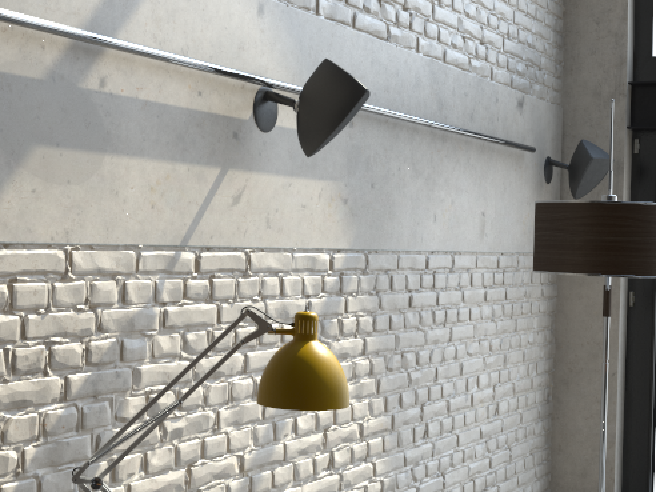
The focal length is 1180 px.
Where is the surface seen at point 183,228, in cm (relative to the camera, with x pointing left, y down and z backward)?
(40, -5, -330)

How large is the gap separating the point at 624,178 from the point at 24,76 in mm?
4106

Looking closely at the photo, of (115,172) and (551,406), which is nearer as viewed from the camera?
(115,172)

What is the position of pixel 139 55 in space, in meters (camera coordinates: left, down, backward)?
(0.49, -0.49, -3.03)

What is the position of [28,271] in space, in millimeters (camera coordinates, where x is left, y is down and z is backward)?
(701, 59, -2766)

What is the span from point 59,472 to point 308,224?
4.40 feet

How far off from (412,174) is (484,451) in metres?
1.51

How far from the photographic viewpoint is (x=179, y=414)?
3320 mm

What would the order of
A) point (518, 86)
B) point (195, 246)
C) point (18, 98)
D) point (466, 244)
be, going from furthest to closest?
1. point (518, 86)
2. point (466, 244)
3. point (195, 246)
4. point (18, 98)

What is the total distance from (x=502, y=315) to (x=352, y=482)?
5.20 ft

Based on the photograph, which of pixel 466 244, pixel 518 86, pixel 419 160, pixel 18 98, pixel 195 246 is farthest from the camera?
pixel 518 86

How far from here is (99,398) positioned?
9.90 ft

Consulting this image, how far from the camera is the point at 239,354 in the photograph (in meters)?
3.59

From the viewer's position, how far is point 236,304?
11.7 ft

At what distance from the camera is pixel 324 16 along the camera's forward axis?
13.1 ft

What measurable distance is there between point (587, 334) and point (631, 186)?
0.82m

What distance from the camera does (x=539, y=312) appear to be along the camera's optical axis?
20.0ft

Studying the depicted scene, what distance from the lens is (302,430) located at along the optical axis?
12.9ft

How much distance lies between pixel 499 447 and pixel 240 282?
8.01ft

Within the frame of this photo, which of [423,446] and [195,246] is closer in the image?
[195,246]

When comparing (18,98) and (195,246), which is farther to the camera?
(195,246)

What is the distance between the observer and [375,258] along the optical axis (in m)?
4.38

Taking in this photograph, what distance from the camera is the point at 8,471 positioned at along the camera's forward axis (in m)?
2.73
